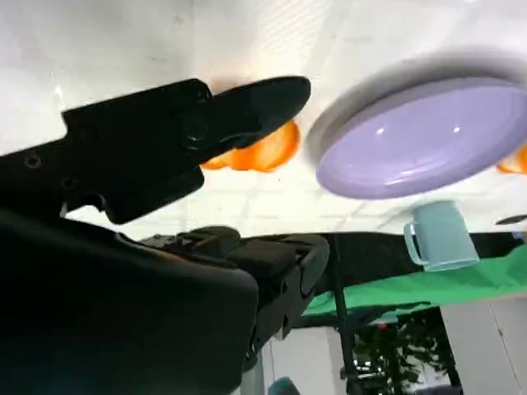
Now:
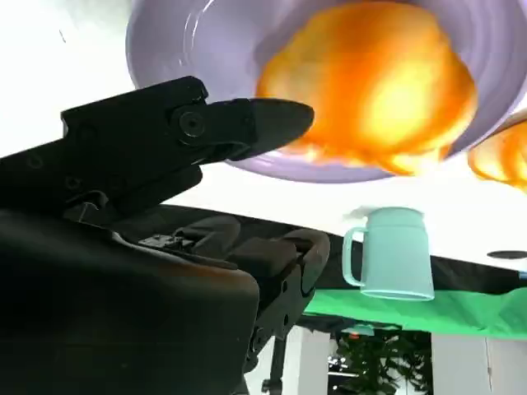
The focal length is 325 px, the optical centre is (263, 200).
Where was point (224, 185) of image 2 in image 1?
[308, 211]
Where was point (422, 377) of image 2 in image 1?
[438, 357]
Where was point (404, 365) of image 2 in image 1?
[420, 350]
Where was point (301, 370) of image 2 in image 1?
[334, 373]
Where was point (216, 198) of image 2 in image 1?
[295, 223]
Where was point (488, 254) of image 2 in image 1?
[496, 223]
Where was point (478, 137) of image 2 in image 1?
[509, 153]
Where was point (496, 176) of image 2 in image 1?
[514, 169]
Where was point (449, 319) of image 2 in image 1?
[469, 286]
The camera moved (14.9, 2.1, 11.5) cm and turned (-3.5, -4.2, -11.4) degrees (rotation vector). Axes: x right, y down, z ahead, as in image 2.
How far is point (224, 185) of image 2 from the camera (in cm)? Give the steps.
Match in image 1: (308, 211)
Lens distortion: small
Corrected for the turn = (308, 211) rotated by (3.5, 4.2, 11.4) degrees = (331, 202)
Shift in x = 331 − 224 = 107 px
Pixels from centre = 331 − 263 = 68 px
Depth = (focal length × move right − pixels from centre × move ahead) ÷ shift = (325 × 14.9 − 68 × 11.5) ÷ 107 = (4842.5 − 782) ÷ 107 = 4060.5 ÷ 107 = 37.9 cm
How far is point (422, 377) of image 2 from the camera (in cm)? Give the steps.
Match in image 1: (438, 357)
Lens distortion: small
Corrected for the turn = (438, 357) rotated by (3.5, 4.2, 11.4) degrees = (430, 373)
Shift in x = 430 − 422 = 8 px, too small to triangulate
Depth by eye ≈ 328.8 cm
